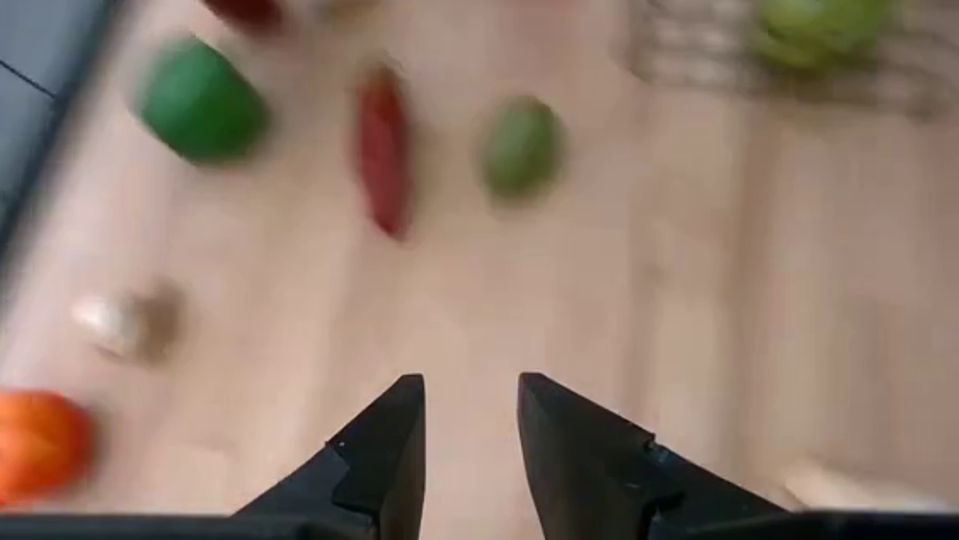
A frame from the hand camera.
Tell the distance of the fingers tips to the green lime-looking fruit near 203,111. 14.3 in
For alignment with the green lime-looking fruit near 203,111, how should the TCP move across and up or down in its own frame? 6.5 in to the left; 2.2 in up
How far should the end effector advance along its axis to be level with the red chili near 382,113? 11.9 in
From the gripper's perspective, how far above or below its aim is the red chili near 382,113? 2.1 in up
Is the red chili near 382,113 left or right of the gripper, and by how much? 1.4 in to the left
